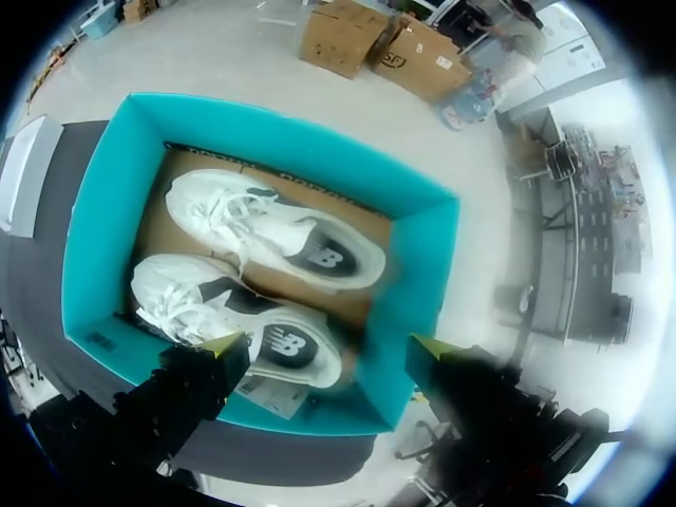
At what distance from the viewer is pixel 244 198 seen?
0.701ft

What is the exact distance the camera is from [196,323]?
19.8cm

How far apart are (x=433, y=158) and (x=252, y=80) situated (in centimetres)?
131.0

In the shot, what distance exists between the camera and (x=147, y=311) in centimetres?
17.9

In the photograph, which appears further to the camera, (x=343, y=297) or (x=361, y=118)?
(x=361, y=118)

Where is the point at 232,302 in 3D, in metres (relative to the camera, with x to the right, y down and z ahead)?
(-0.106, 0.050, 0.221)

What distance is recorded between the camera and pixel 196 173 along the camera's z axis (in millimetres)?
230

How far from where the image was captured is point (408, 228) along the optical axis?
1.008ft

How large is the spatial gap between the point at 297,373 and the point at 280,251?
14.8 cm

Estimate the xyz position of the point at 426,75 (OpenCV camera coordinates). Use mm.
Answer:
(675, -1284, 1087)

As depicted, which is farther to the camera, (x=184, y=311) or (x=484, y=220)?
(x=484, y=220)

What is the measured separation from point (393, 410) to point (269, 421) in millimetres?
139

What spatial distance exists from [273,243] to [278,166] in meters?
0.12

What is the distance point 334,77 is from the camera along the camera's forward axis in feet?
3.77

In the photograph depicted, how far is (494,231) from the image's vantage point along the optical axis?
1.51m

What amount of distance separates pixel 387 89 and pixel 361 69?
249 millimetres

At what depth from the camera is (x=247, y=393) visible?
0.662 ft

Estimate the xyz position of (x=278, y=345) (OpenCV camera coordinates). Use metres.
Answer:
(-0.066, 0.113, 0.259)

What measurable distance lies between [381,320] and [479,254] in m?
1.56

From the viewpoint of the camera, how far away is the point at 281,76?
3.473 feet

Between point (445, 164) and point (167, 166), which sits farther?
point (445, 164)

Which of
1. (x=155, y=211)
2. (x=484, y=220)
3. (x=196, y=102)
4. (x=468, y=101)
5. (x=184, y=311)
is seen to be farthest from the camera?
(x=484, y=220)

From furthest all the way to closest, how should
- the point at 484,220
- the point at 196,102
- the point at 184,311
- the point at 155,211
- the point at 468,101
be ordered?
the point at 484,220 > the point at 468,101 > the point at 155,211 > the point at 184,311 > the point at 196,102
